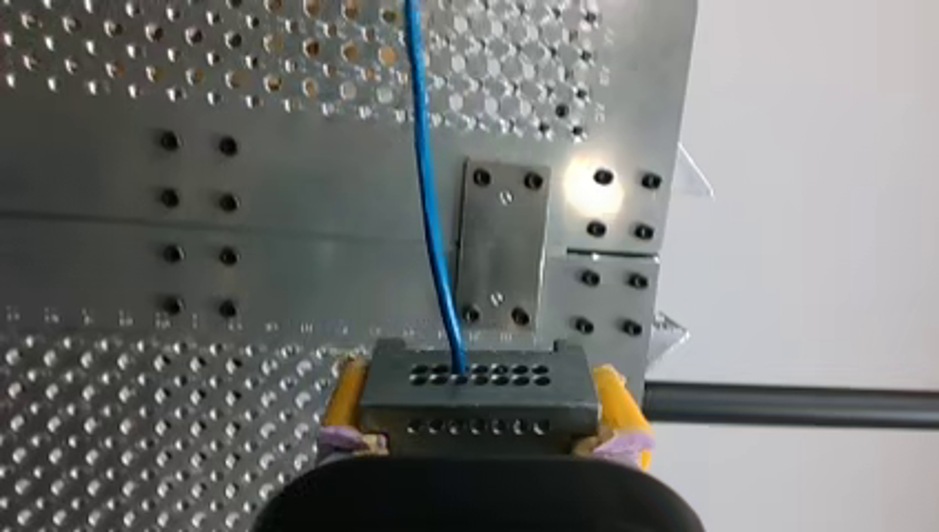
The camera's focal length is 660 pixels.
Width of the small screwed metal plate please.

Around 50 mm.

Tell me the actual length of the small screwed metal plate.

Around 98 mm.

